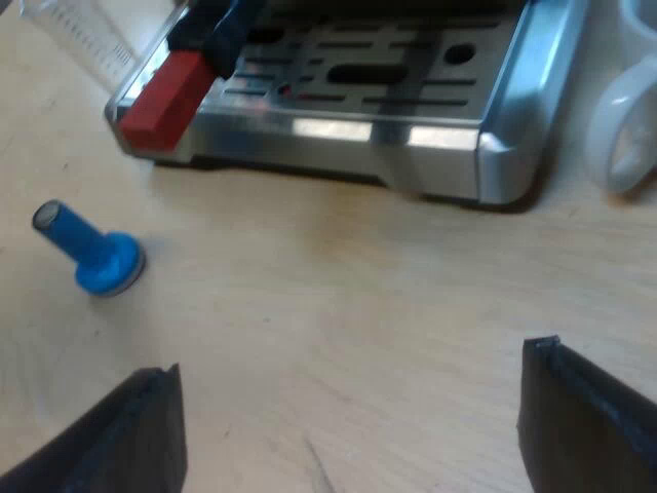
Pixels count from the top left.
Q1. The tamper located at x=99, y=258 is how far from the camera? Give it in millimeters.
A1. 434 millimeters

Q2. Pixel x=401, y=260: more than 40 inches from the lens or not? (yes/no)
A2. no

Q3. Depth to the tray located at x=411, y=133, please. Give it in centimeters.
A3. 36 centimeters

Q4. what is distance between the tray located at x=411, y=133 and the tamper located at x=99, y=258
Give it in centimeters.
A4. 23 centimeters

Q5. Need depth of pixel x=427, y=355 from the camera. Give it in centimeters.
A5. 34 centimeters

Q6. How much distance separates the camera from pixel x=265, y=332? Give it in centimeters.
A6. 39 centimeters

